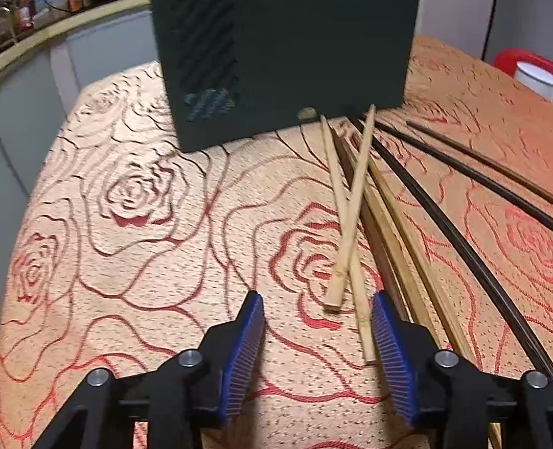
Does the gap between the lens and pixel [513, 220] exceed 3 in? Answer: Yes.
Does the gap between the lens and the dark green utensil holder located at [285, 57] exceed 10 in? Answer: No.
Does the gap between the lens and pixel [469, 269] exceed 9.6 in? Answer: No.
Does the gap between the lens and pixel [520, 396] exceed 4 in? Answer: No.
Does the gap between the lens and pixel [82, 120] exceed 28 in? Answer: No.
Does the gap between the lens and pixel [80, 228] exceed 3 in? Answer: Yes.
